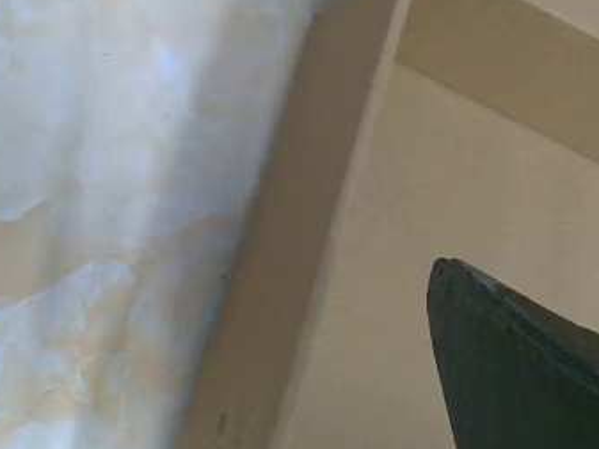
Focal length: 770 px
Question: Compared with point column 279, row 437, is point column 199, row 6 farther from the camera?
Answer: yes

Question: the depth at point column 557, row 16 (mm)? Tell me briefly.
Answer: 244 millimetres, roughly.

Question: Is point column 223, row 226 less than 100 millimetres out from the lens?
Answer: no

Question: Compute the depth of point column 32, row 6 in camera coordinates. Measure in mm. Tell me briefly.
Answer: About 234 millimetres.

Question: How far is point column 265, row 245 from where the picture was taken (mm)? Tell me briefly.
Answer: Roughly 246 millimetres from the viewpoint.

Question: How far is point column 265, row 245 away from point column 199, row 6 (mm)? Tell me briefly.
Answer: Approximately 86 millimetres.

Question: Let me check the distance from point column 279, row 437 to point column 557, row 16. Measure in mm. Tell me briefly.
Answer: ~152 millimetres

